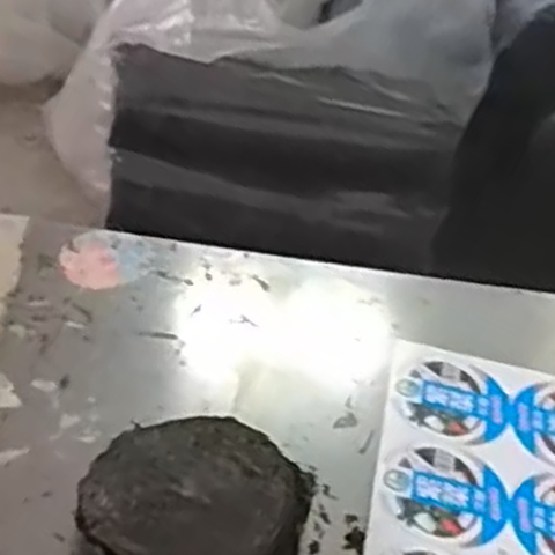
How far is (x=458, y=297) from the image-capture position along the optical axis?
125.8 cm

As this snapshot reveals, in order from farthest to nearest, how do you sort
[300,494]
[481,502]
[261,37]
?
1. [261,37]
2. [481,502]
3. [300,494]

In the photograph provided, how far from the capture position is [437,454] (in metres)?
1.005

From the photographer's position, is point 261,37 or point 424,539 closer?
point 424,539

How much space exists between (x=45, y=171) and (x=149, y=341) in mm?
1433

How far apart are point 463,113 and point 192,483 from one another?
1171mm

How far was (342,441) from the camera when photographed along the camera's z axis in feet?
3.347

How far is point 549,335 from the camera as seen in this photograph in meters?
1.205

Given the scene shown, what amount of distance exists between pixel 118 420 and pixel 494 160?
4.196 ft

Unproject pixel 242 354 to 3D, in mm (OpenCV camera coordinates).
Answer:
(-43, 94, 1088)

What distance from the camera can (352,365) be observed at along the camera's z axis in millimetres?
1104

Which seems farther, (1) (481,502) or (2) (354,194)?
(2) (354,194)

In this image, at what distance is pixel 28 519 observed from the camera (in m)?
0.875

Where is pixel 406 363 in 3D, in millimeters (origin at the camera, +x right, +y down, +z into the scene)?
(153, 106, 1117)

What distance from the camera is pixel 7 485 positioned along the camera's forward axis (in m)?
0.899

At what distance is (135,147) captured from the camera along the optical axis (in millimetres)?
1810

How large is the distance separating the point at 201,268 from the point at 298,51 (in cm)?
70.7

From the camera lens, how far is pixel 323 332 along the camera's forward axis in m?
1.138

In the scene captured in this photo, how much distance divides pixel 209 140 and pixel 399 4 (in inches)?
16.59

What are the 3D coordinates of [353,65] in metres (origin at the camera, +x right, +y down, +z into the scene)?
(0.135, -0.394, 1.781)

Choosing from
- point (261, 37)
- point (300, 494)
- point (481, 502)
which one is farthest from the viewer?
point (261, 37)

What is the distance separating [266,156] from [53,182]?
76.9 centimetres
